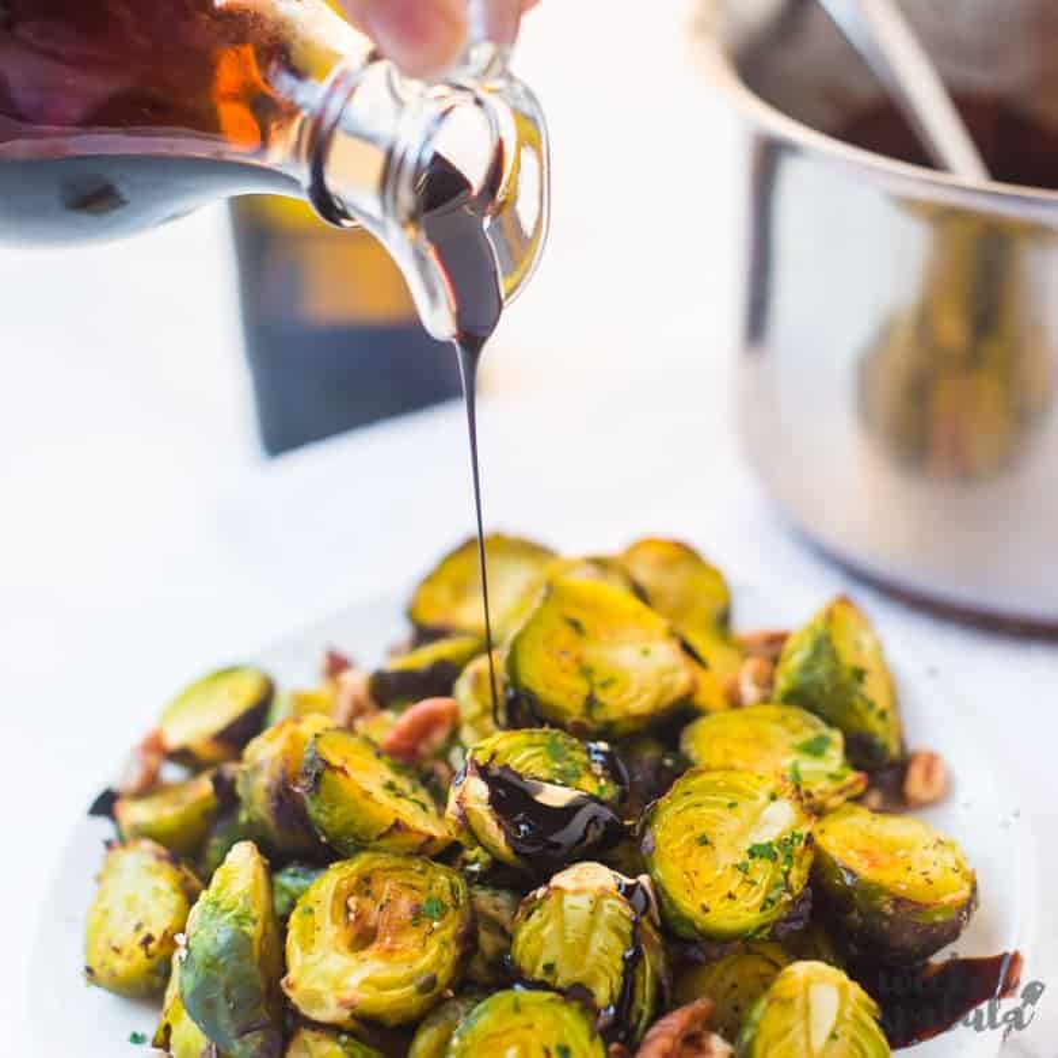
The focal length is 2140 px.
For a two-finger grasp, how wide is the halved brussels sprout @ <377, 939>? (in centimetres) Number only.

3.1

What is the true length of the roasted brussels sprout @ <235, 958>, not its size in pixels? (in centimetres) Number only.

3.7

